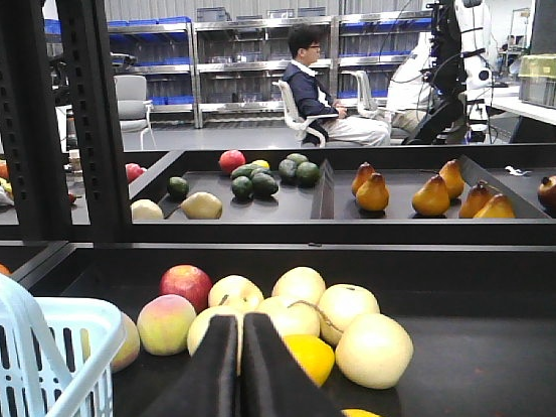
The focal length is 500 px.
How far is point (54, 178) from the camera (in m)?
0.884
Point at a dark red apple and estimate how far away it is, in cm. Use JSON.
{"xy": [232, 158], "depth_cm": 149.3}
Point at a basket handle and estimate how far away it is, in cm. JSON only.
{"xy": [22, 307], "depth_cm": 29.1}
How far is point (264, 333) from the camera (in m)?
0.105
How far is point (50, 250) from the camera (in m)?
0.830
